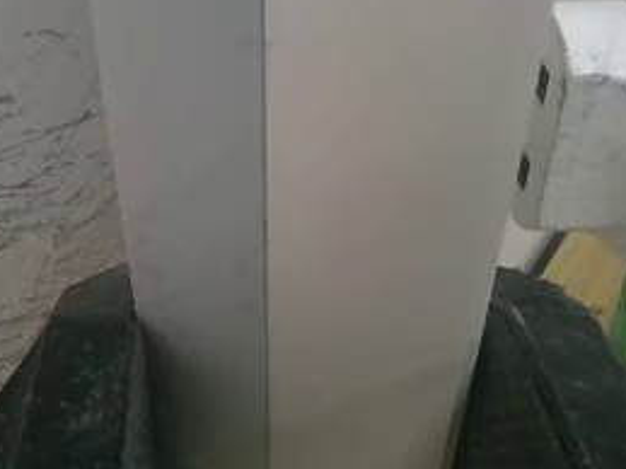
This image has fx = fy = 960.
Say the depth of the surface at (71, 402). I need it in centimeters.
=> 7.0cm
Give the depth of the surface at (64, 325) relative to the camera. I need it in centimeters.
=> 7.9cm
What depth does the camera see the surface at (269, 308) at? I need it in centimeters.
=> 7.2cm
What's the camera depth reading for the surface at (143, 44)? I need it in centimeters.
=> 6.1cm
For this image, determine the depth of the surface at (238, 22). I need it in centimeters.
=> 6.1cm
What's the distance to the surface at (76, 368) from the camera position? I need it in centimeters.
=> 7.4cm
What is the depth value of the surface at (441, 172)? I need it in centimeters.
=> 6.7cm
